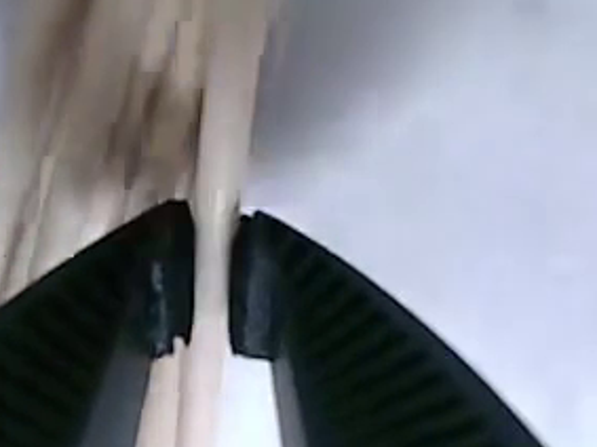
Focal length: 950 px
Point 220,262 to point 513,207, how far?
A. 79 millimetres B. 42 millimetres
B
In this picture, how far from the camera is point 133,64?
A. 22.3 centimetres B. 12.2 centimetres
B
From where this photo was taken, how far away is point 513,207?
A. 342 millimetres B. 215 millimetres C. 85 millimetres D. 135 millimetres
D
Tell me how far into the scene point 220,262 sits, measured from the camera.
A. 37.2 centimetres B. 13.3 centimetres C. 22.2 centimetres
B
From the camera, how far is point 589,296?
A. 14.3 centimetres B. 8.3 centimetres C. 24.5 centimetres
A
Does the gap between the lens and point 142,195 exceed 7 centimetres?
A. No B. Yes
B
